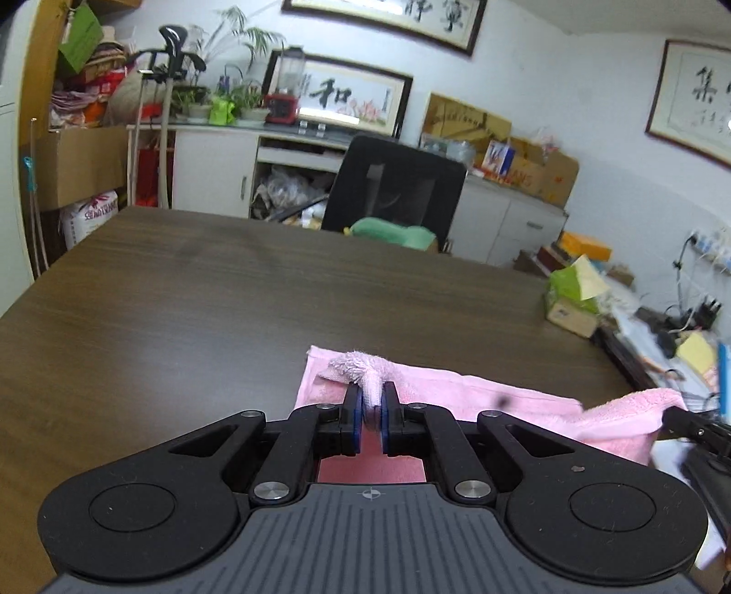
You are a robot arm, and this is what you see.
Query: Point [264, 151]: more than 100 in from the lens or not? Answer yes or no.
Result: No
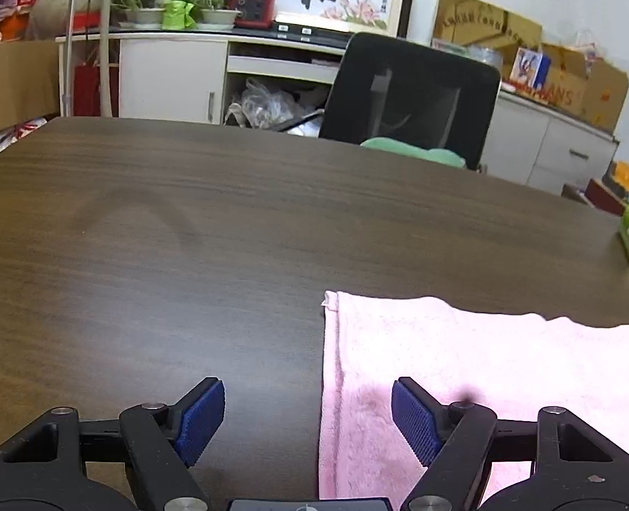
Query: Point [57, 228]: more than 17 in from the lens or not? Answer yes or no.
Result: No
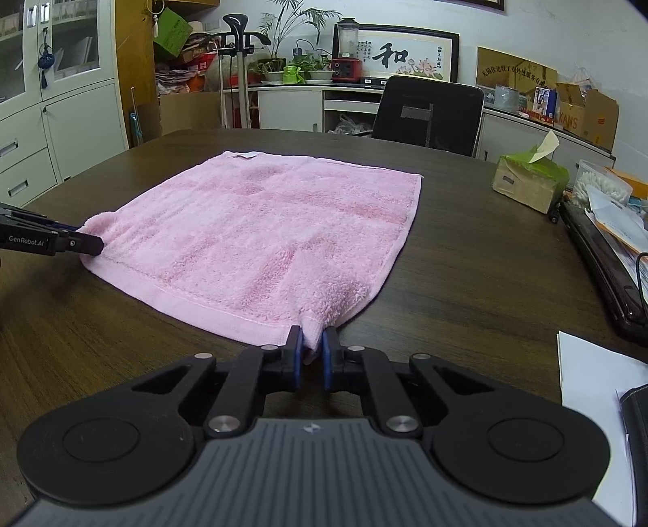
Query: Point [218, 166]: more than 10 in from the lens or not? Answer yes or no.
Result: Yes
